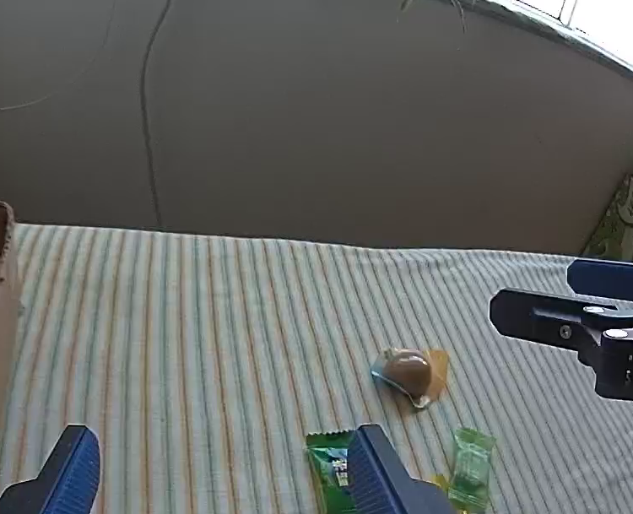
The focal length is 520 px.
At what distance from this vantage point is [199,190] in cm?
68.8

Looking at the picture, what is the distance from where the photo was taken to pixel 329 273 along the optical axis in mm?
345

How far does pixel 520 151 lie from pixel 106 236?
2.295ft

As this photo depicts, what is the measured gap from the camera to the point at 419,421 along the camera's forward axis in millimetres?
267

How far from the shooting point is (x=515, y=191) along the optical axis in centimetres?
84.9

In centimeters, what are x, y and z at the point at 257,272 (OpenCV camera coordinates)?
(-3.7, 1.0, 32.7)

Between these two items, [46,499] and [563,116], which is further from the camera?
[563,116]

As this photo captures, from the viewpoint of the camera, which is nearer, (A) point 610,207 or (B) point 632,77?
(B) point 632,77

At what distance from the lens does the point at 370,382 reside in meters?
0.28

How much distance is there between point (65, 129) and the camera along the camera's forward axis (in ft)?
1.92

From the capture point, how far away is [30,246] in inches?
11.24

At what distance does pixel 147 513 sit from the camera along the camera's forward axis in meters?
0.18

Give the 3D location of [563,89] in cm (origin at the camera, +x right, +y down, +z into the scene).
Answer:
(41.2, -27.5, 75.5)

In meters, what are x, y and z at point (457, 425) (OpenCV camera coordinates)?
(0.081, 0.091, 0.272)

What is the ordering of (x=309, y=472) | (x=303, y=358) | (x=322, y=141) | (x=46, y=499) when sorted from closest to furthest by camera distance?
(x=46, y=499), (x=309, y=472), (x=303, y=358), (x=322, y=141)

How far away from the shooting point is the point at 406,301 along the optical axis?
345 millimetres

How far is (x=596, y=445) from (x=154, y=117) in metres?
0.58

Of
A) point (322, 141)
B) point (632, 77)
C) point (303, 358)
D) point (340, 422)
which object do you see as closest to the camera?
point (340, 422)

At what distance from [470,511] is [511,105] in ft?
2.20

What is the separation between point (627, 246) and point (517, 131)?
36.2 cm

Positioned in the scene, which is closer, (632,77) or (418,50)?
(418,50)

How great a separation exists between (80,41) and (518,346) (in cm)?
55.0

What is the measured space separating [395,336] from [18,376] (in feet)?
0.71
